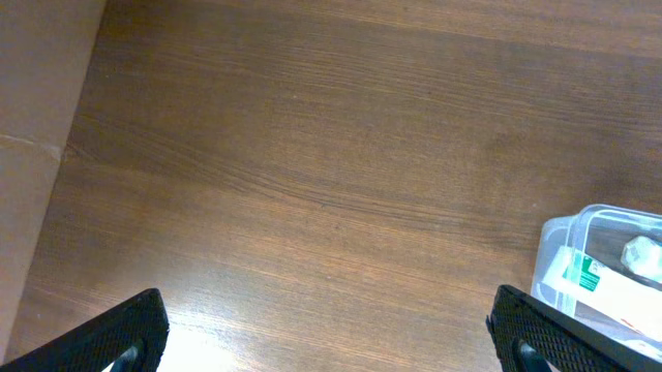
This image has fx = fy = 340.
Of the two, the surface at column 448, row 118 and the surface at column 563, row 290, which is closest to the camera?
A: the surface at column 448, row 118
B: the surface at column 563, row 290
Answer:
B: the surface at column 563, row 290
Guess how far the surface at column 447, row 237 is from the lens.
A: 84cm
B: 163cm
C: 43cm
Answer:
C: 43cm
What's the distance from my viewpoint to the surface at column 481, row 84?
A: 45cm
B: 191cm
C: 93cm
D: 22cm
Answer:
A: 45cm
